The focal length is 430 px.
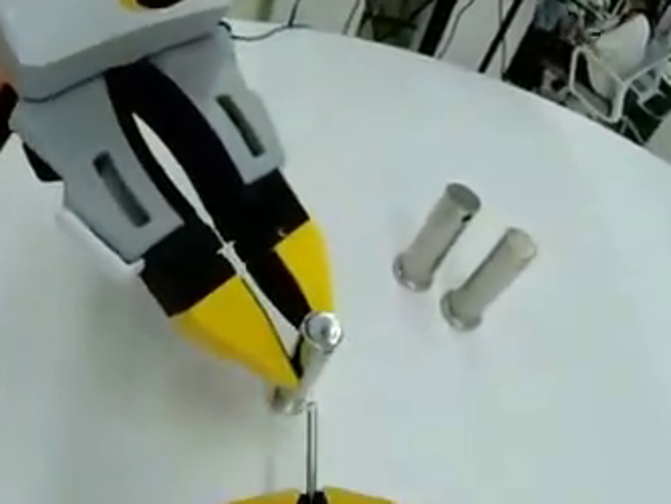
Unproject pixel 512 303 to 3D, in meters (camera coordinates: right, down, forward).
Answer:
(0.114, 0.030, 0.255)

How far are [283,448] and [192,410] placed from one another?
4.2 centimetres

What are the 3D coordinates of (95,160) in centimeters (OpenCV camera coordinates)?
(-7.0, -2.9, 11.1)

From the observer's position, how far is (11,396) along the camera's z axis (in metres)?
0.14

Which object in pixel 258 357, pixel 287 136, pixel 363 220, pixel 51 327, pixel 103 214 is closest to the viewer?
pixel 103 214

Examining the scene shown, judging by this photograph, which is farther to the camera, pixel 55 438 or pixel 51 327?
pixel 51 327

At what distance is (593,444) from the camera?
20.5cm

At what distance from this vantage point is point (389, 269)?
0.24 metres

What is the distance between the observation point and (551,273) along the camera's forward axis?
0.29 meters

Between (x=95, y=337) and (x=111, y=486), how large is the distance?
0.226 feet

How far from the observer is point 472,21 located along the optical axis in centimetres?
170.3

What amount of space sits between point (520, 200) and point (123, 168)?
1.019 feet

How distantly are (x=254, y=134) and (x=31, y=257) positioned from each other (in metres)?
0.14

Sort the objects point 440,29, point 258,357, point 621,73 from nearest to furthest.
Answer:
point 258,357, point 440,29, point 621,73

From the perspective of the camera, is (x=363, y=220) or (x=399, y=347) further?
(x=363, y=220)

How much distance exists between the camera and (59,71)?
3.65 inches

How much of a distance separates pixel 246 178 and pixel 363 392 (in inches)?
4.38

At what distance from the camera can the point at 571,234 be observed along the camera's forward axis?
0.33 metres

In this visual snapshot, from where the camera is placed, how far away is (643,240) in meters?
0.38

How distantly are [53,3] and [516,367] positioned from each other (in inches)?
10.24

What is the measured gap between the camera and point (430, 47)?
762 millimetres

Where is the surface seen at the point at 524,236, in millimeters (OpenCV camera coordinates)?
(92, -9, 193)

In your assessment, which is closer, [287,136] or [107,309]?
[107,309]
